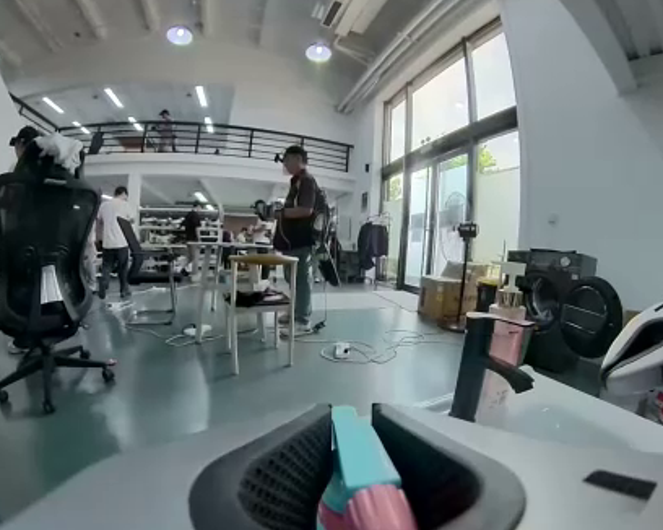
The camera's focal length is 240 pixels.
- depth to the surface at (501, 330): 0.34m
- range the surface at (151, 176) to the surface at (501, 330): 6.87m
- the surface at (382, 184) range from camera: 5.99m
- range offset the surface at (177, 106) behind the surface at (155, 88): 0.84m
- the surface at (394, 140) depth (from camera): 5.66m
